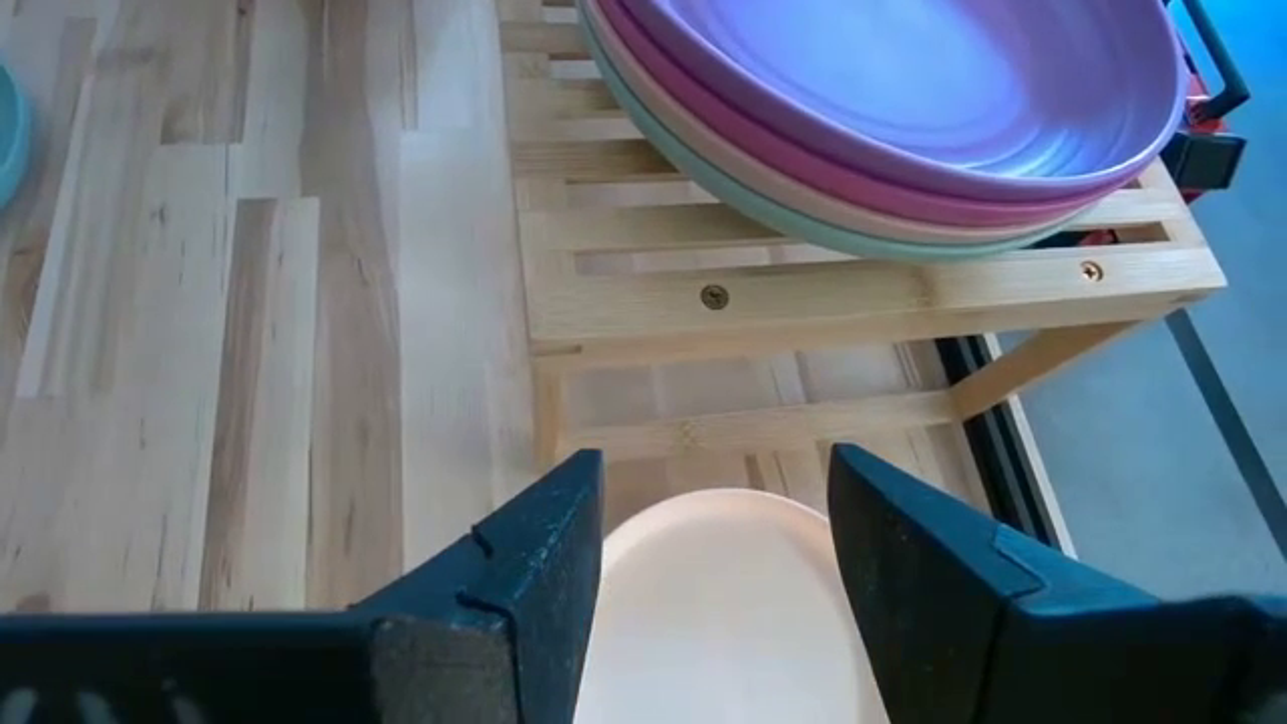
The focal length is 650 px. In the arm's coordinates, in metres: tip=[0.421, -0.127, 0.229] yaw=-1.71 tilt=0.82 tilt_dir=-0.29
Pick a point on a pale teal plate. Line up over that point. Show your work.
Pale teal plate: at (785, 220)
Spot straight below the gripper: (599, 607)
Gap right in the picture: about 0.030 m
Gap up in the picture: about 0.081 m
Picture right, in the arm's axes = (cos(yaw), sin(yaw)) = (cos(-1.71), sin(-1.71)) = (-0.139, -0.990)
Picture up, in the arm's axes = (-sin(yaw), cos(yaw)) = (0.990, -0.139)
Move = gap right * picture right + gap up * picture up = 0.030 * (-0.139, -0.990) + 0.081 * (0.990, -0.139) = (0.076, -0.041) m
New position = tip + move = (0.421, -0.127) + (0.076, -0.041) = (0.497, -0.168) m
Distance to move = sqrt(0.076^2 + (-0.041)^2) = 0.086 m
Lined up before moving (within 0.02 m)? 0.086 >= 0.02, so no
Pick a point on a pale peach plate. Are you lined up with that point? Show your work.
Pale peach plate: at (726, 642)
Spot straight below the gripper: (599, 607)
Gap right in the picture: about 0.064 m
Gap up in the picture: about -0.015 m
Picture right, in the arm's axes = (cos(yaw), sin(yaw)) = (cos(-1.71), sin(-1.71)) = (-0.139, -0.990)
Picture up, in the arm's axes = (-sin(yaw), cos(yaw)) = (0.990, -0.139)
Move = gap right * picture right + gap up * picture up = 0.064 * (-0.139, -0.990) + (-0.015) * (0.990, -0.139) = (-0.024, -0.061) m
New position = tip + move = (0.421, -0.127) + (-0.024, -0.061) = (0.397, -0.188) m
Distance to move = sqrt((-0.024)^2 + (-0.061)^2) = 0.066 m
Lined up (within 0.02 m)? 0.066 >= 0.02, so no
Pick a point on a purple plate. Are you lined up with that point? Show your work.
Purple plate: at (986, 99)
Spot straight below the gripper: (599, 607)
Gap right in the picture: about 0.097 m
Gap up in the picture: about 0.130 m
Picture right, in the arm's axes = (cos(yaw), sin(yaw)) = (cos(-1.71), sin(-1.71)) = (-0.139, -0.990)
Picture up, in the arm's axes = (-sin(yaw), cos(yaw)) = (0.990, -0.139)
Move = gap right * picture right + gap up * picture up = 0.097 * (-0.139, -0.990) + 0.130 * (0.990, -0.139) = (0.115, -0.114) m
New position = tip + move = (0.421, -0.127) + (0.115, -0.114) = (0.536, -0.241) m
Distance to move = sqrt(0.115^2 + (-0.114)^2) = 0.162 m
Lined up (within 0.02 m)? 0.162 >= 0.02, so no
